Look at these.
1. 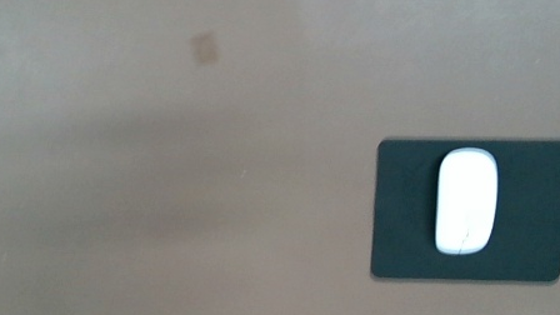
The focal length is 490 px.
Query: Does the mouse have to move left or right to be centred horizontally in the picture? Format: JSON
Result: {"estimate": "left"}
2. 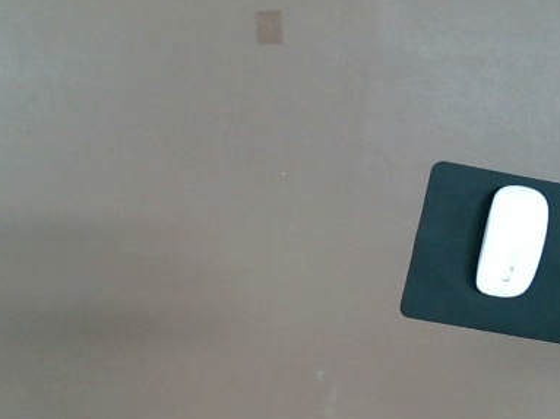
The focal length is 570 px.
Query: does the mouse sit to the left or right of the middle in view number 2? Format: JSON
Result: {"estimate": "right"}
